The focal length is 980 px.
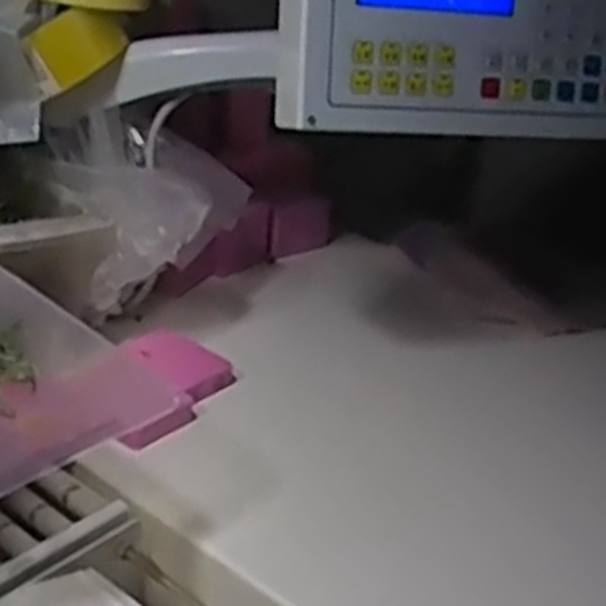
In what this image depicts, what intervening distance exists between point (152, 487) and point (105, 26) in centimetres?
30.6

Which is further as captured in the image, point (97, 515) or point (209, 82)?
point (209, 82)

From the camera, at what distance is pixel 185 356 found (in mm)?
677

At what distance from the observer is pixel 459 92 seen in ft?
1.922

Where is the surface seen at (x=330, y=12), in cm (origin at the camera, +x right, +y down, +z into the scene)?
(1.6, -16.4, 54.4)

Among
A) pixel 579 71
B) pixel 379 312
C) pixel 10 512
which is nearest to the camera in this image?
pixel 10 512

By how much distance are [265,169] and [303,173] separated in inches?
1.66

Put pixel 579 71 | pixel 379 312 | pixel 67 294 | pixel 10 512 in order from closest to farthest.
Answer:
pixel 10 512 → pixel 579 71 → pixel 67 294 → pixel 379 312

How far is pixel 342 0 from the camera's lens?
0.545 meters

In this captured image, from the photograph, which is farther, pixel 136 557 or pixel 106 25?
pixel 106 25

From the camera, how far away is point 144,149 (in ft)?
2.325

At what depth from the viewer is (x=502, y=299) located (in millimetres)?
832

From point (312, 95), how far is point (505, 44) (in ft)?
0.399

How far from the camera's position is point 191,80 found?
2.232ft

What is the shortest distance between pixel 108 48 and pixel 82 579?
34.7cm

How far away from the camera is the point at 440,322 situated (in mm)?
834

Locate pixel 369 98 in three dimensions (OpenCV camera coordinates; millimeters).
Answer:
(39, -119, 569)

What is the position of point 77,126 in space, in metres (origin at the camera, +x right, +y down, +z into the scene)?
(-0.160, -0.125, 0.684)

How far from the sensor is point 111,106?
0.678m

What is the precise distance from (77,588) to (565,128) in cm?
40.9

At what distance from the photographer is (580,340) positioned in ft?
2.633

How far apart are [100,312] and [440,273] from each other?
0.328m

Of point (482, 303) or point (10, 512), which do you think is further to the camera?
point (482, 303)
